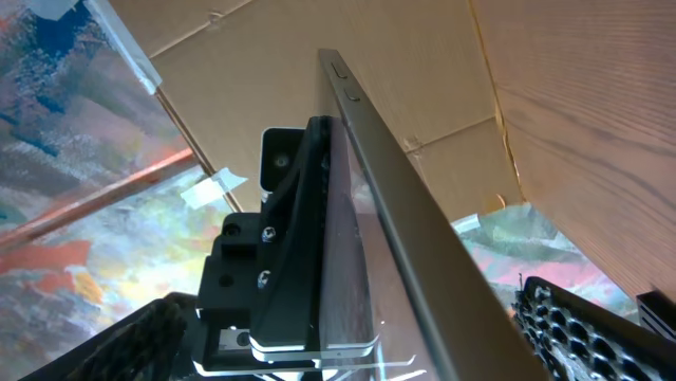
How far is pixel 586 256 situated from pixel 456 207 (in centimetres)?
27.1

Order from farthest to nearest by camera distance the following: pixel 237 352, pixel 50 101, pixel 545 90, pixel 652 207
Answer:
pixel 50 101
pixel 545 90
pixel 652 207
pixel 237 352

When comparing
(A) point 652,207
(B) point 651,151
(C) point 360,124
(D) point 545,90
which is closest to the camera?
(C) point 360,124

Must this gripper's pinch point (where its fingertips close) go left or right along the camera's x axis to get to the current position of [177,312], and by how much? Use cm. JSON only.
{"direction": "left", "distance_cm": 4.3}

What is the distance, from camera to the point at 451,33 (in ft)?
2.00

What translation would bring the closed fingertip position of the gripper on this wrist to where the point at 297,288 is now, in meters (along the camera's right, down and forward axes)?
(-0.013, -0.001, 0.022)

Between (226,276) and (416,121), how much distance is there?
1.958 feet

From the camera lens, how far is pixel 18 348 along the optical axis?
101.0 cm

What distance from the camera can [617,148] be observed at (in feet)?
1.16

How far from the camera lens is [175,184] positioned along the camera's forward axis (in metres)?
0.76

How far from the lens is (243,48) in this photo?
631 mm

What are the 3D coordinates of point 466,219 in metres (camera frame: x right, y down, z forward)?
(0.298, 0.070, 0.775)

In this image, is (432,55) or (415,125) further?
(415,125)

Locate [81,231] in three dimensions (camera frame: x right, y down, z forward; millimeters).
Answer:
(-611, 103, 820)

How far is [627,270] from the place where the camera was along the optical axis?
0.43 meters

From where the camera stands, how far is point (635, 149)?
326mm

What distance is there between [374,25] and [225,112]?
32.9 cm

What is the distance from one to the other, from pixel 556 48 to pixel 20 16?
0.87 m

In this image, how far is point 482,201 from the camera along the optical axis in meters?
0.75

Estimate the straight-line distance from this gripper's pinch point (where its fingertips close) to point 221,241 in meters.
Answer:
0.08

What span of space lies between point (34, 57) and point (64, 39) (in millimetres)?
77

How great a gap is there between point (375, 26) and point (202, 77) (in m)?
0.34

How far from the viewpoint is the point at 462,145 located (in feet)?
2.29

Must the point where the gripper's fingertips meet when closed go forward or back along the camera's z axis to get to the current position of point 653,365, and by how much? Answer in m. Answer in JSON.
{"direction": "back", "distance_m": 0.036}

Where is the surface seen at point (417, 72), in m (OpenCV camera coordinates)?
(0.155, -0.217, 0.641)

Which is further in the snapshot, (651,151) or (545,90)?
(545,90)

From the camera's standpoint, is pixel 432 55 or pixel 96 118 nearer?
pixel 432 55
